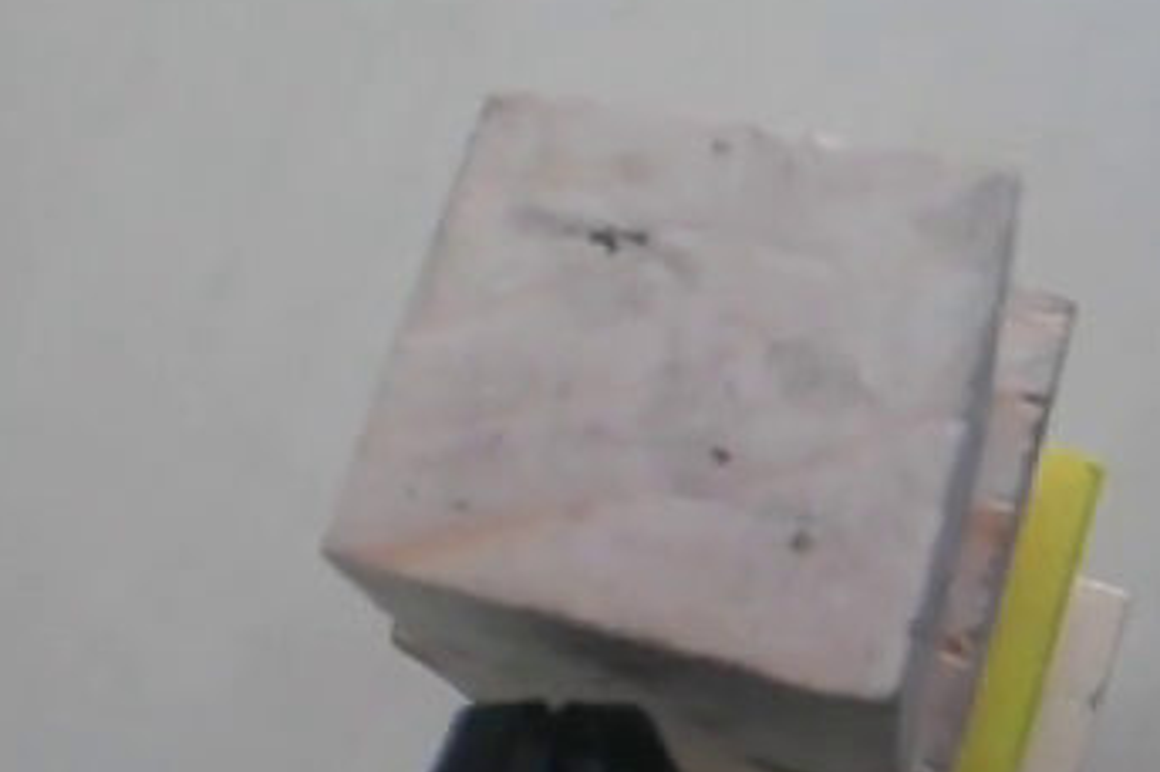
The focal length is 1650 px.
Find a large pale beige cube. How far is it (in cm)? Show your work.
Position in the image: (665, 470)
Edge pixels: (386, 370), (968, 488)
Apparent size = √((968 − 386)² + (488 − 370)²) = 594 px
True size ≈ 3.9 cm
Distance = focal length × true size ÷ apparent size = 1650 × 3.9 ÷ 594 = 10.8 cm
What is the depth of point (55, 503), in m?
0.374
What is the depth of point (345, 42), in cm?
40.6
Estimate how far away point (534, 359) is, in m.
0.111
